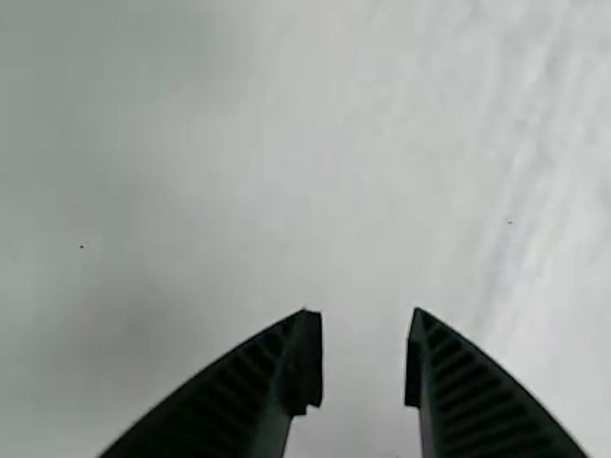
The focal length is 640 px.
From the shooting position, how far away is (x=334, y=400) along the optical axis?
22.1cm

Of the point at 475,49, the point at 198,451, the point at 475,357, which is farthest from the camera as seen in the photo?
the point at 475,49

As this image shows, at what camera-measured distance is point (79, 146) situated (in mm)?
216

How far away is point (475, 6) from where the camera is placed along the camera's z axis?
0.608ft

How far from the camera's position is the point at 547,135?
0.190 meters

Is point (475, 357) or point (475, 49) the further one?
point (475, 49)

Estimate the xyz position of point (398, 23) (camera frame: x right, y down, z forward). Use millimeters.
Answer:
(27, -60, 190)

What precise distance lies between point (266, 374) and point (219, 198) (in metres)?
0.106

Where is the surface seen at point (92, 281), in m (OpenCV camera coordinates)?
(-0.072, 0.018, 0.226)

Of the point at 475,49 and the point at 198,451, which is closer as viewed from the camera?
the point at 198,451

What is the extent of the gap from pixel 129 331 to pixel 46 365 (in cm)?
3.4

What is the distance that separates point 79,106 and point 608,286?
0.579 ft

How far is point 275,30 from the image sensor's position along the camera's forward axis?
0.197m

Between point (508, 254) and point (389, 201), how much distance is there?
41 millimetres

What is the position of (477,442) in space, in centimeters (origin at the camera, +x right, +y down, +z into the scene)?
(2.5, 3.1, 9.2)

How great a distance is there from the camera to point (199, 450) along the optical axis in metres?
0.094

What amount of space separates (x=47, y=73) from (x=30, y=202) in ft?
0.141

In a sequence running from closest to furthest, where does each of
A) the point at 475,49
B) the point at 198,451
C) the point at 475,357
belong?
the point at 198,451 < the point at 475,357 < the point at 475,49

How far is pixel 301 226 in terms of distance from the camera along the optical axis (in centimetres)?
20.9

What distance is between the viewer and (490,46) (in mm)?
187

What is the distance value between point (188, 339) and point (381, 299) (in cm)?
6.8

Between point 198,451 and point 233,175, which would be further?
point 233,175

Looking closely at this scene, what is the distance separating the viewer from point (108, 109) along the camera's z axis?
0.211m
